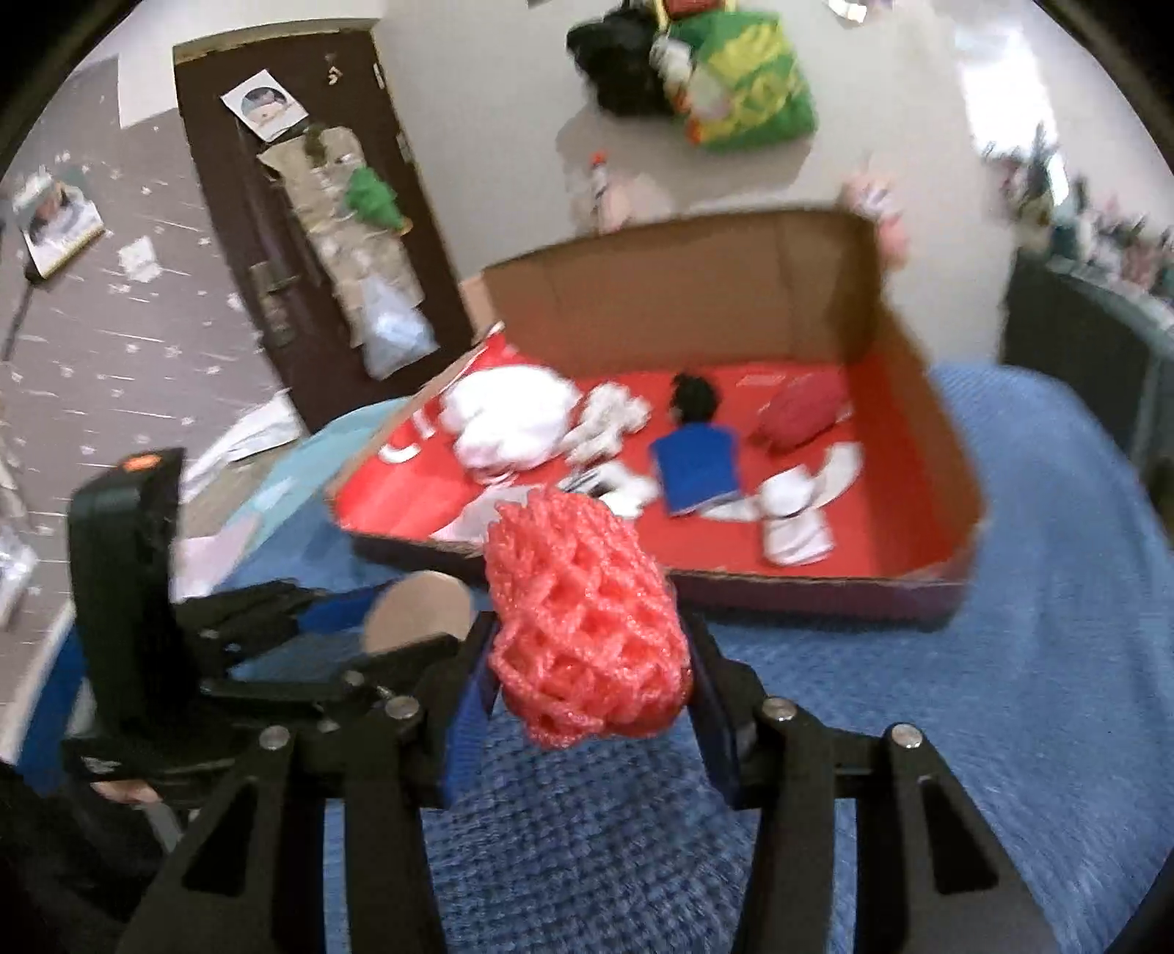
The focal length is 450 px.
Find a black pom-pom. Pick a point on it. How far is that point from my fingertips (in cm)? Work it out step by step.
Where the fingertips would meet: pixel (591, 632), depth ≈ 12.9 cm
Black pom-pom: pixel (695, 398), depth ≈ 29.5 cm
Ahead = object depth - fingertip depth = 29.5 - 12.9 = 16.6 cm
Right of the fingertips ≈ 7.2 cm
Down from the fingertips ≈ -11.2 cm
Distance = sqrt(ahead^2 + right^2 + down^2) = sqrt(16.6^2 + 7.2^2 + (-11.2)^2) = 21.3 cm
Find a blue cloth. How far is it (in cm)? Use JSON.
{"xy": [593, 869], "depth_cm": 12.1}
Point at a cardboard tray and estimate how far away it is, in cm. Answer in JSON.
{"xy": [780, 289], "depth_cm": 30.4}
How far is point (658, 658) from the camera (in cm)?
9.4
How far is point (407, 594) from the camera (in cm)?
19.1
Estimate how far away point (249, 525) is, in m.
0.440
